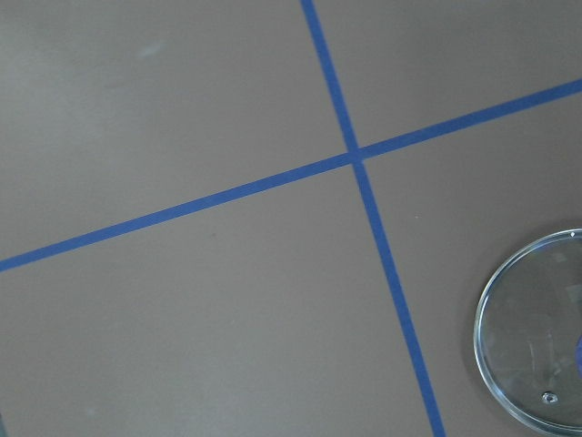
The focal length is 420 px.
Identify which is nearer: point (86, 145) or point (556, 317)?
point (556, 317)

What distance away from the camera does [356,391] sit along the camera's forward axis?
1.224 feet

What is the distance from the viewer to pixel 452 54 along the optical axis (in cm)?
35.0

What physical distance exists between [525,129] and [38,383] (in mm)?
500

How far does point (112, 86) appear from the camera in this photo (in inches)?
15.15

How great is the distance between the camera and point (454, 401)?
36.4cm

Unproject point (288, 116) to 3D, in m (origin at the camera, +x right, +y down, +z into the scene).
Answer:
(-0.002, -0.091, 0.368)

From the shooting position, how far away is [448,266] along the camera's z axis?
0.359 m

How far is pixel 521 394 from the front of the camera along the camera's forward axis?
35.3 centimetres

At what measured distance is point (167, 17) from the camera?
1.232 feet

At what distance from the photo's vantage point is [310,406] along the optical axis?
14.91 inches

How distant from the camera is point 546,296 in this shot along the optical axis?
0.349 meters

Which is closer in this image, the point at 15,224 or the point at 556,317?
the point at 556,317

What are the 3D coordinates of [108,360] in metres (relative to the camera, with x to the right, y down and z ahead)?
(-0.172, 0.132, 0.399)

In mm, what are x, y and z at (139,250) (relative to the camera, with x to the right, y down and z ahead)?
(-140, 28, 390)

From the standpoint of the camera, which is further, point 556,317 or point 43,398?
point 43,398

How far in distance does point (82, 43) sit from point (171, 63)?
88 millimetres

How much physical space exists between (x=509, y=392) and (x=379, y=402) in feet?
0.356

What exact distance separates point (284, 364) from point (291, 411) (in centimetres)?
4.3

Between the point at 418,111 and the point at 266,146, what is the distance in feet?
0.434

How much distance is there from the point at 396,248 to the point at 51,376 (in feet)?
1.143
